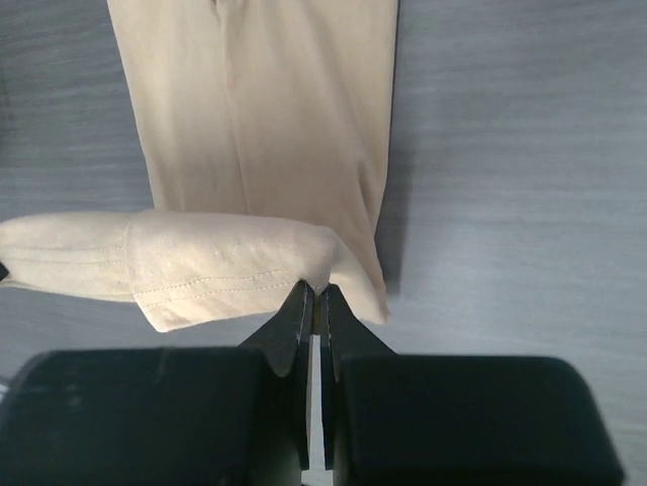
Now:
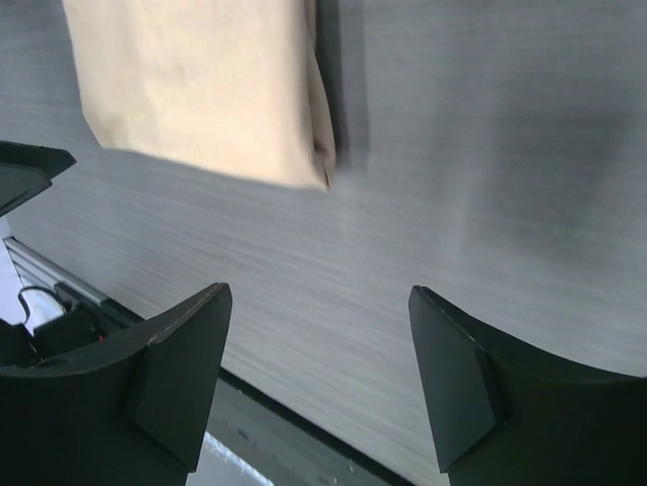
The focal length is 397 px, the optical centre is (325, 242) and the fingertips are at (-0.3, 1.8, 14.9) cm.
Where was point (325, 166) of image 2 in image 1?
[381, 299]
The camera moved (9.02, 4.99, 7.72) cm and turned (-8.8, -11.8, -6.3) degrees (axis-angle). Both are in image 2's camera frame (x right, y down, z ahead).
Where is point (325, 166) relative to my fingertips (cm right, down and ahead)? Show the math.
Match in image 1: (381, 299)
Lens distortion: small
With the camera's turn undone = (381, 299) rotated by (8.8, 11.8, 6.3) degrees = (463, 250)
Disparity in x = 463 - 325 = 138 px
Pixels from centre = 463 - 325 = 138 px
Depth = (focal length * move right - pixels from centre * move ahead) / disparity = (397 * 9.02 - 138 * 7.72) / 138 = (3580.94 - 1065.36) / 138 = 2515.58 / 138 = 18.2 cm
Right of the camera = (x - centre x) * depth / focal length = (325 - 325) * 18.2 / 397 = 0.0 cm
Down from the camera = (y - centre y) * depth / focal length = (166 - 242) * 18.2 / 397 = -3.5 cm
From the fingertips = (right, down, depth) - fingertips = (0.0, -3.5, 18.2) - (-0.3, 1.8, 14.9) = (0.3, -5.3, 3.3) cm
Between the fingers? no
